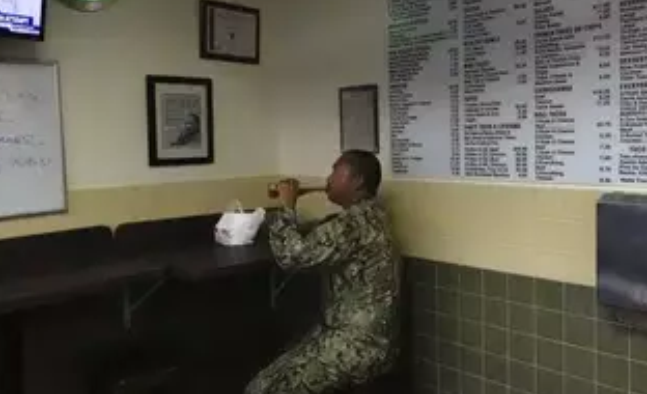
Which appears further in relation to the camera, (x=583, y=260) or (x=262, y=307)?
(x=262, y=307)

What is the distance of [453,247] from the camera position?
8.10ft

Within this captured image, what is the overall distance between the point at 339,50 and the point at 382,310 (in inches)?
47.8

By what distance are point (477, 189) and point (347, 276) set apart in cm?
58

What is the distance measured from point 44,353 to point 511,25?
209cm

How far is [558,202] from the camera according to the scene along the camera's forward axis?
2112 mm

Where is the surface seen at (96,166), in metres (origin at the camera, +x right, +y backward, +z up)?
(-0.90, -2.57, 0.12)

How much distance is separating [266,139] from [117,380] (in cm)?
137

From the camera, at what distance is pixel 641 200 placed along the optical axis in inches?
73.5

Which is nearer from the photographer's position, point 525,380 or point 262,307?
point 525,380

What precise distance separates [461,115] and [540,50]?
1.27 feet

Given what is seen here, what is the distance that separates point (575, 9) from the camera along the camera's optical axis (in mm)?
2023

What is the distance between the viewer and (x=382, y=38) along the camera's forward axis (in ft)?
8.67

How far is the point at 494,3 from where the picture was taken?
88.0 inches

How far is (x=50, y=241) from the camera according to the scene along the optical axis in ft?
7.79

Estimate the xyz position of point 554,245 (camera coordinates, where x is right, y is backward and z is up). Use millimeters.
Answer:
(783, -2138, -163)

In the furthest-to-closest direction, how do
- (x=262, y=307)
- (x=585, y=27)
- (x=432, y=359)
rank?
(x=262, y=307) → (x=432, y=359) → (x=585, y=27)

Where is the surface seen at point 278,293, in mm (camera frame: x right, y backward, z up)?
(-209, -3095, -459)

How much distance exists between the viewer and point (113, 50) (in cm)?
259

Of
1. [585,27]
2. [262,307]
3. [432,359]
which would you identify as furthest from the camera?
[262,307]

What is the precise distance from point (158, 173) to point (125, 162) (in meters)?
0.16

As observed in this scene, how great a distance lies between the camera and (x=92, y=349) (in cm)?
255

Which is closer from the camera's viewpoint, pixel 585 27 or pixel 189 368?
pixel 585 27
